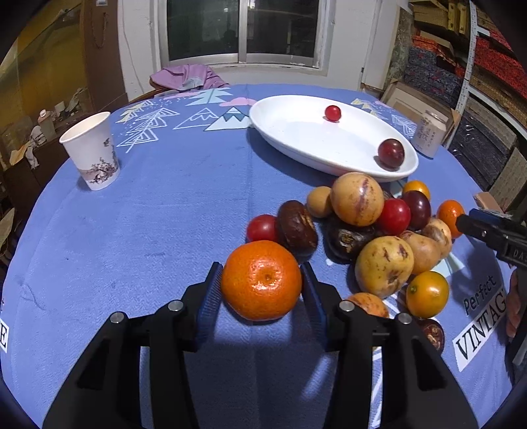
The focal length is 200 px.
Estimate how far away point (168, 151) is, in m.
0.25
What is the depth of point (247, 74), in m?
1.10
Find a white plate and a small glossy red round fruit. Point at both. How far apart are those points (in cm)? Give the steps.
White plate: pixel (291, 122), depth ≈ 30.1 cm
Small glossy red round fruit: pixel (260, 228), depth ≈ 14.1 cm
Gap across the image ≈ 16.9 cm
Depth gap = 30.1 − 14.1 = 16.0 cm
Straight-line distance = √(gap across the image² + depth gap²) = √(16.9² + 16.0²) = 23.3 cm
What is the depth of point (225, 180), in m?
0.21
